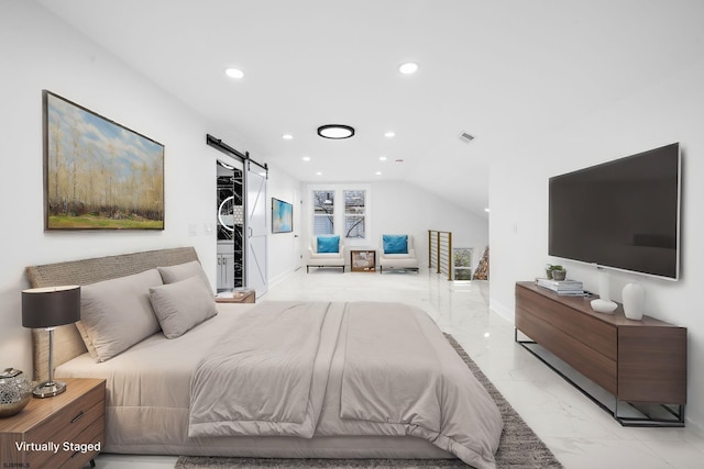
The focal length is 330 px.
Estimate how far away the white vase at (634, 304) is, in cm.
214.1
